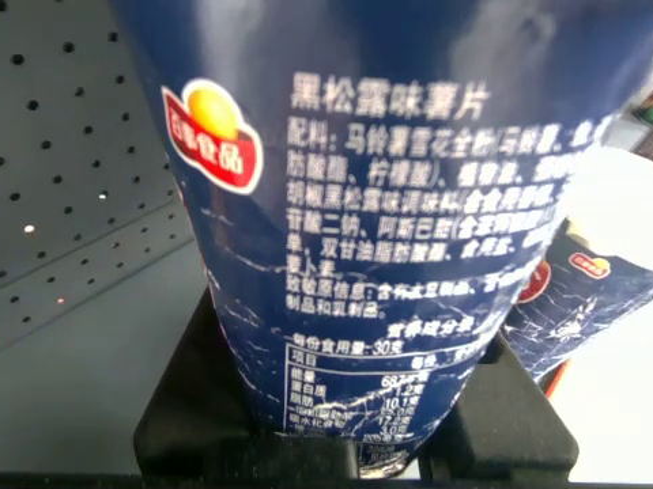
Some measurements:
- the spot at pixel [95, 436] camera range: 27.0 cm
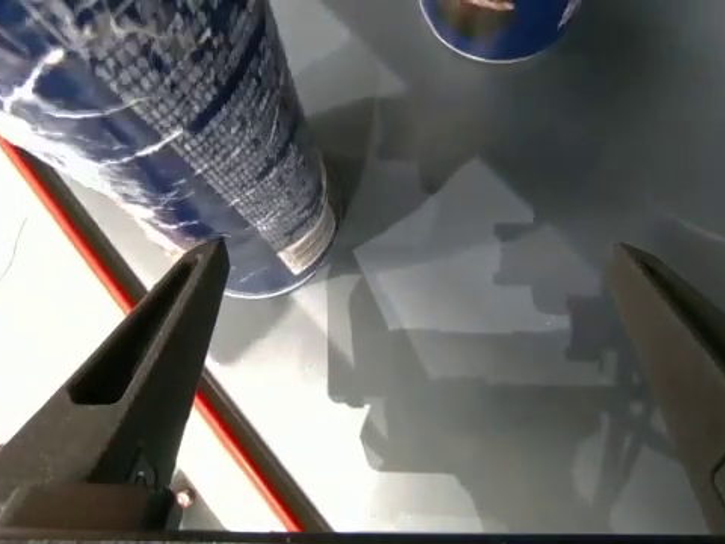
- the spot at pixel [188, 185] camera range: 10.8 cm
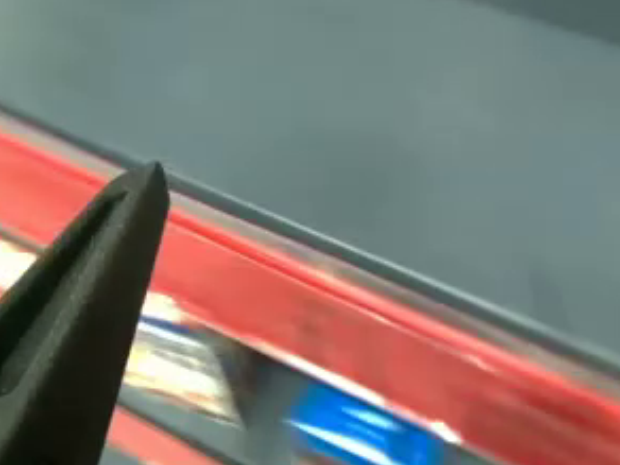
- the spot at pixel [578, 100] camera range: 26.9 cm
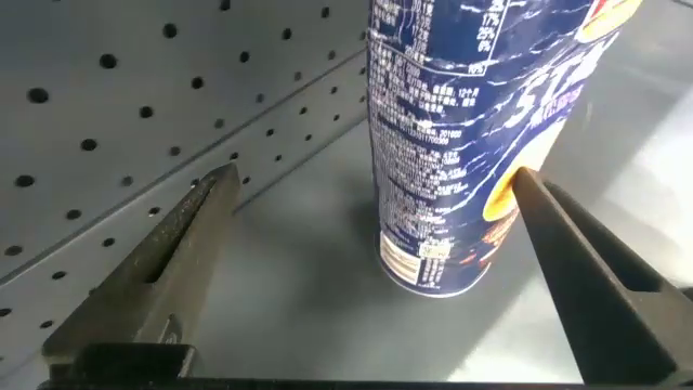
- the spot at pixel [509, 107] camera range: 9.5 cm
